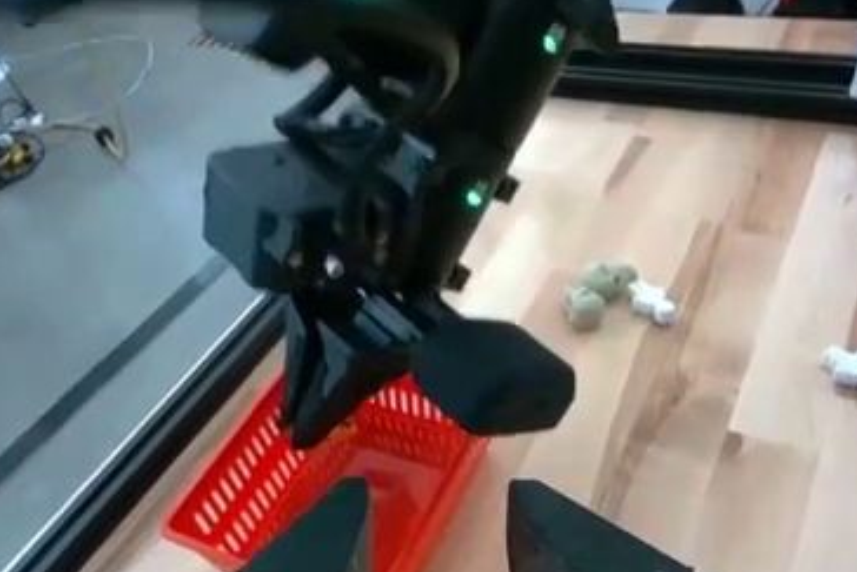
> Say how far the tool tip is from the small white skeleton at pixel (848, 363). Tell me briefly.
The distance separating the small white skeleton at pixel (848, 363) from the fingertips is 0.373m.
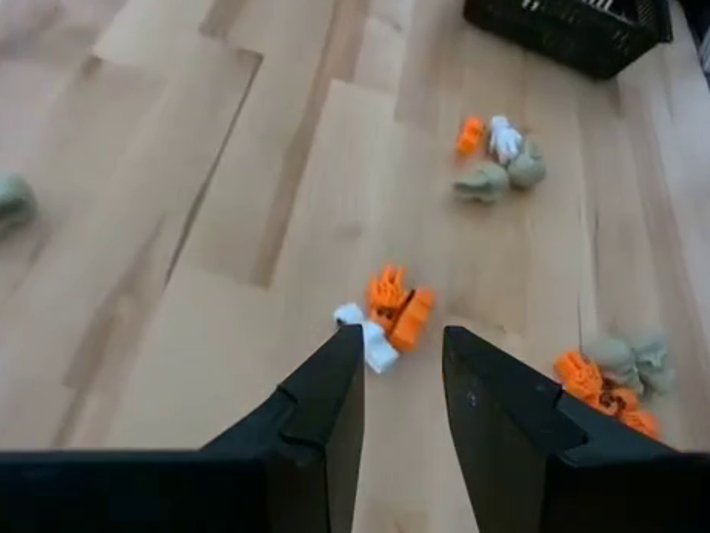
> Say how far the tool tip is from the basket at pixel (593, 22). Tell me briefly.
The distance separating the basket at pixel (593, 22) from the fingertips is 0.345m.
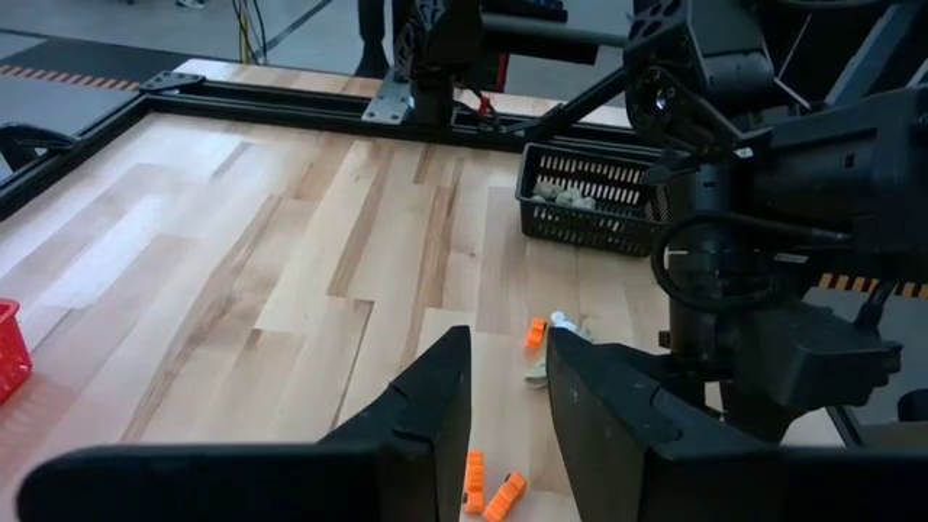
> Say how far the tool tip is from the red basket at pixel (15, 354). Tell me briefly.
The distance separating the red basket at pixel (15, 354) from the fingertips is 0.364m.
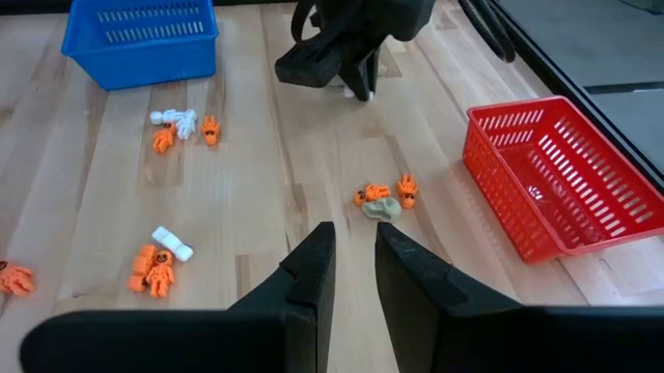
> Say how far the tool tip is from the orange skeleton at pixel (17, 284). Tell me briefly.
The distance separating the orange skeleton at pixel (17, 284) from the fingertips is 0.281m.
